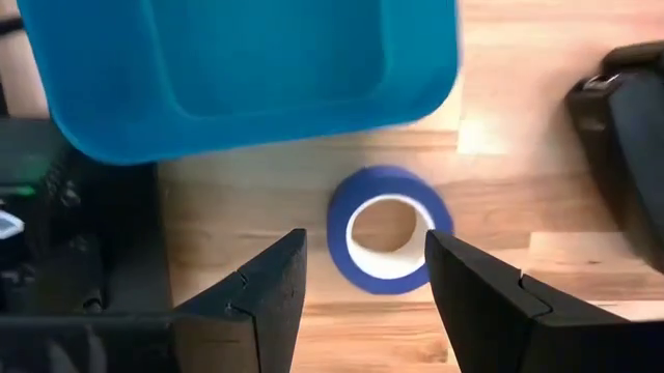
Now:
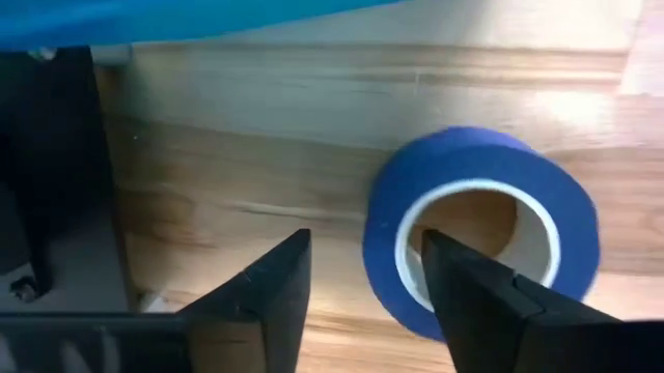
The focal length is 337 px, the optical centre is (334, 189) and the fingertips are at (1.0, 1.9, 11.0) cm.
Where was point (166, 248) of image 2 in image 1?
[190, 270]
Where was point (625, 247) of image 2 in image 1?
[475, 234]
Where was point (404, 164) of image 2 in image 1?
[344, 190]
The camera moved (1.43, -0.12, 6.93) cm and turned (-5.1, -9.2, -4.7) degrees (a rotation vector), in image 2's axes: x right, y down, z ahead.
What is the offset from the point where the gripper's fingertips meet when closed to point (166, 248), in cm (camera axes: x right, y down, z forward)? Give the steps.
In image 1: (190, 270)
Lens distortion: small
With the camera's turn undone = (190, 270) rotated by (5.1, 9.2, 4.7) degrees = (248, 226)
Shift in x = 248 − 166 = 82 px
Pixels from centre = 248 − 334 = -86 px
Depth = (focal length × move right − pixels from centre × move ahead) / shift = (337 × 1.43 − (-86) × 6.93) / 82 = (481.91 − (-595.98)) / 82 = 1077.89 / 82 = 13.1 cm
Right of the camera = (x − centre x) × depth / focal length = (166 − 334) × 13.1 / 337 = -6.5 cm
Down from the camera = (y − centre y) × depth / focal length = (248 − 189) × 13.1 / 337 = 2.3 cm
From the fingertips = (right, down, depth) − fingertips = (-6.5, 2.3, 13.1) − (1.0, 1.9, 11.0) = (-7.5, 0.4, 2.1) cm
Between the fingers? no
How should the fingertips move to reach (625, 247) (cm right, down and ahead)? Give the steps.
In image 1: (475, 234)
Lens distortion: small
With the camera's turn undone = (475, 234) rotated by (5.1, 9.2, 4.7) degrees = (539, 221)
Shift in x = 539 − 625 = -86 px
Pixels from centre = 539 − 334 = 205 px
Depth = (focal length × move right − pixels from centre × move ahead) / shift = (337 × 1.43 − 205 × 6.93) / (-86) = (481.91 − 1420.65) / (-86) = -938.74 / (-86) = 10.9 cm
Right of the camera = (x − centre x) × depth / focal length = (625 − 334) × 10.9 / 337 = 9.4 cm
Down from the camera = (y − centre y) × depth / focal length = (247 − 189) × 10.9 / 337 = 1.9 cm
From the fingertips = (right, down, depth) − fingertips = (9.4, 1.9, 10.9) − (1.0, 1.9, 11.0) = (8.4, 0.0, -0.1) cm
Between the fingers? no
